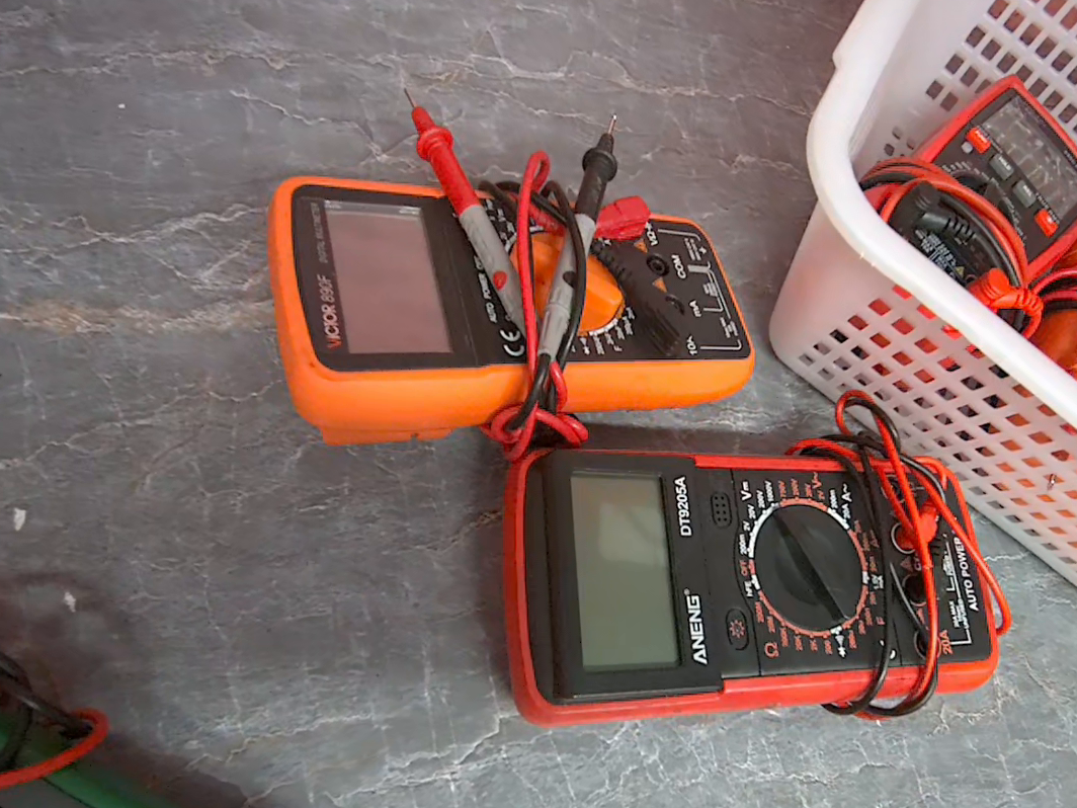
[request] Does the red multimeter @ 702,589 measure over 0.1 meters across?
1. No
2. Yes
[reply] 1. No
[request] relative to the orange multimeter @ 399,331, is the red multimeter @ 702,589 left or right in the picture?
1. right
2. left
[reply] 1. right
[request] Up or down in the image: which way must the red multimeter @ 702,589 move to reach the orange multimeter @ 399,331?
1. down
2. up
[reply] 2. up
